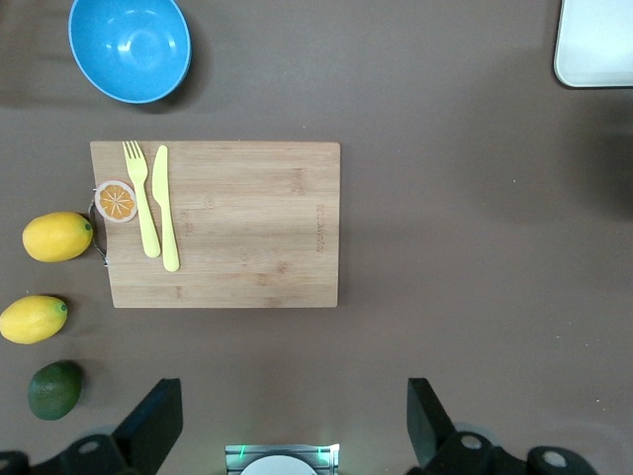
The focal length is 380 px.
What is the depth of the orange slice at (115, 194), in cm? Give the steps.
Physical size ≈ 5.7 cm
Endpoints: (115, 180), (115, 222)
Size in pixels = 222 - 180 = 42 px
Depth = focal length · physical size / size in pixels = 380 · 5.7 / 42 = 51.6 cm
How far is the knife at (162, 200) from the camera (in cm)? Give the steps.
Physical size ≈ 16.6 cm
Endpoints: (158, 151), (170, 271)
Size in pixels = √((170 - 158)² + (271 - 151)²) = 121 px
Depth = focal length · physical size / size in pixels = 380 · 16.6 / 121 = 52.1 cm
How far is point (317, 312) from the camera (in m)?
0.586
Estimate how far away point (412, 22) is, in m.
0.487
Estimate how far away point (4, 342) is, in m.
0.579
